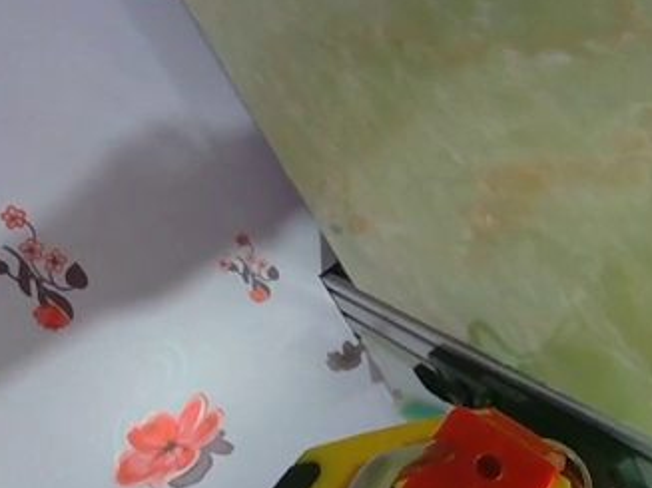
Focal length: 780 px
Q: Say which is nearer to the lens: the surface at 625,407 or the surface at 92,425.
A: The surface at 625,407 is closer to the camera.
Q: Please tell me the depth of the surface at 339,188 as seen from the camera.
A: 54.2 cm from the camera.
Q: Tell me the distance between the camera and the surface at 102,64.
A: I'd say 67.3 cm.
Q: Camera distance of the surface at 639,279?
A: Estimated at 28.7 cm.
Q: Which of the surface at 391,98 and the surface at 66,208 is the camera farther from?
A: The surface at 66,208.
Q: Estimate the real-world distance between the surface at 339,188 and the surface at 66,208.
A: It comes to 27.5 cm.
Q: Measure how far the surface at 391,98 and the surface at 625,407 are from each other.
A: ~18.1 cm
